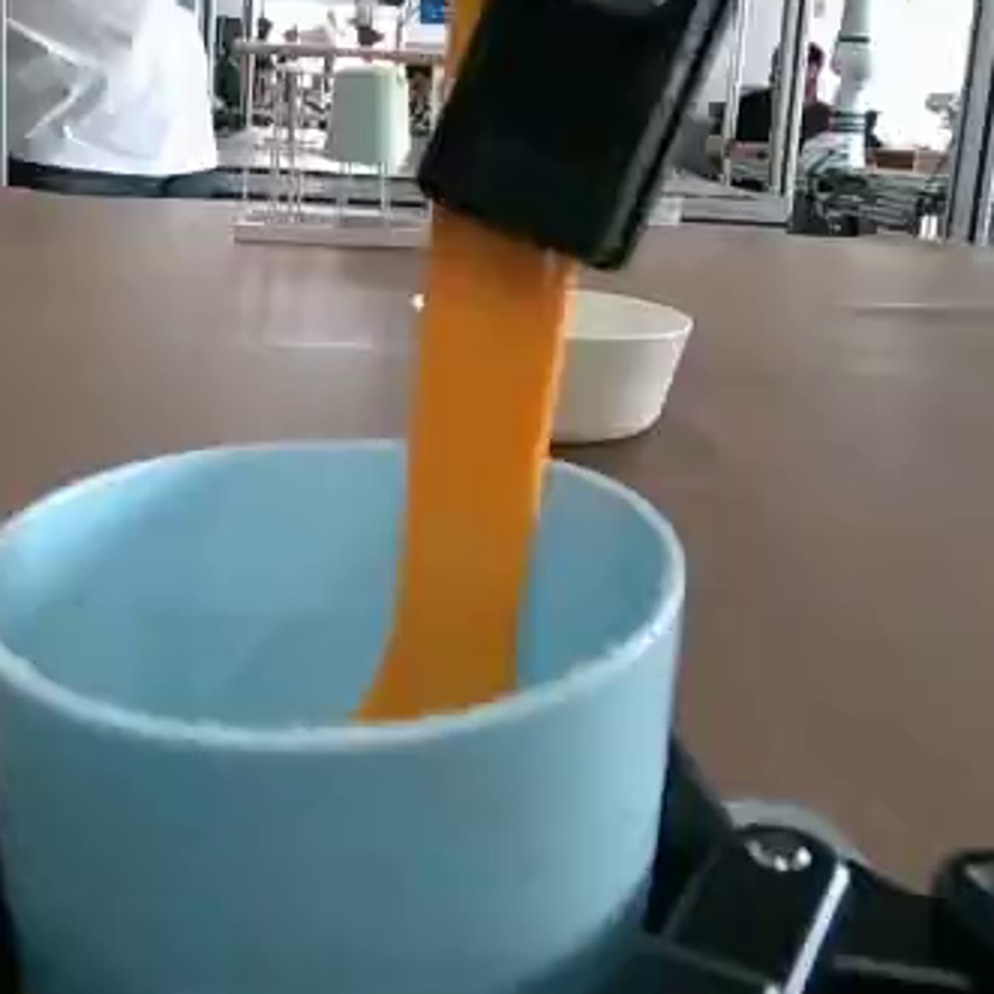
Q: What is the Euclidean distance from the gripper fingertips to the blue cup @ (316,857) in inches?
A: 2.8 inches
